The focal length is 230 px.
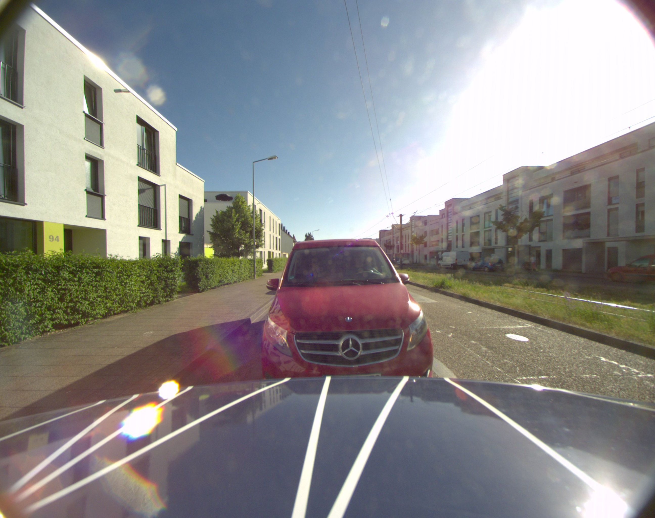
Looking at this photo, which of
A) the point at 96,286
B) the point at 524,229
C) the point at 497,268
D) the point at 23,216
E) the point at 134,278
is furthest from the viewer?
the point at 497,268

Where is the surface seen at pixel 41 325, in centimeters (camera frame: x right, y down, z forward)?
(-528, 118, 422)

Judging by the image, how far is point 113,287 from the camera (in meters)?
5.59

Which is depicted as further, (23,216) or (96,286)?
(23,216)

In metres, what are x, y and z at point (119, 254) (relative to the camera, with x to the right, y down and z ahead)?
(-8.97, -0.30, 9.85)

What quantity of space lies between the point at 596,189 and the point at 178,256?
35.6m

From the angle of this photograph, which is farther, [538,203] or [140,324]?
[538,203]

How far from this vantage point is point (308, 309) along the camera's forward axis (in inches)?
101

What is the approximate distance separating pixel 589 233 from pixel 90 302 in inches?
1379

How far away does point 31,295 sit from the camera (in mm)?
4108

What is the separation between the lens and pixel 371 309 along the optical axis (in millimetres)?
2524

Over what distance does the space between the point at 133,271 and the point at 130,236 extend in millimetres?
5813

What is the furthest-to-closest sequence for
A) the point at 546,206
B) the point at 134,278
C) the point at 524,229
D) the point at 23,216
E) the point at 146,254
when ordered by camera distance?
1. the point at 546,206
2. the point at 524,229
3. the point at 146,254
4. the point at 23,216
5. the point at 134,278

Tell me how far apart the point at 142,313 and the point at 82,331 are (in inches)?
66.5

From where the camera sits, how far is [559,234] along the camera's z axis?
25020mm

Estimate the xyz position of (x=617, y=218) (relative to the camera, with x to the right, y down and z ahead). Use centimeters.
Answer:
(2511, -375, 1996)

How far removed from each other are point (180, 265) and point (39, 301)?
3.68 m

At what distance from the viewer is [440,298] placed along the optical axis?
879cm

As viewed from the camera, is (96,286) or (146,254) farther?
(146,254)

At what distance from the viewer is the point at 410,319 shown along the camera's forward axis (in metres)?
2.47

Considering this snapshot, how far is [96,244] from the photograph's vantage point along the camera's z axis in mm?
9169

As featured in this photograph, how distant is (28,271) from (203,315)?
10.7 feet

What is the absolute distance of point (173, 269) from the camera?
759 centimetres
